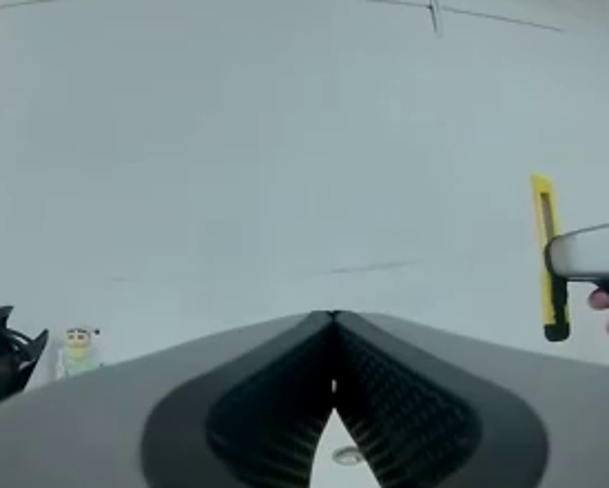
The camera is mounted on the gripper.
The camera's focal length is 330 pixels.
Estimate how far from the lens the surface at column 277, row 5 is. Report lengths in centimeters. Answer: 105.6 cm
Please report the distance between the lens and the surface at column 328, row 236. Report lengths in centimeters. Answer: 109.1 cm
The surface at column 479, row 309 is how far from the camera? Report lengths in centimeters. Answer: 114.5 cm
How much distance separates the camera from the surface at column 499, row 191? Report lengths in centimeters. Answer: 115.0 cm
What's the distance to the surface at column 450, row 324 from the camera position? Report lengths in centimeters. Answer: 113.4 cm
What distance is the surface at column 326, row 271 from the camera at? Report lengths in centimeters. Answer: 109.3 cm
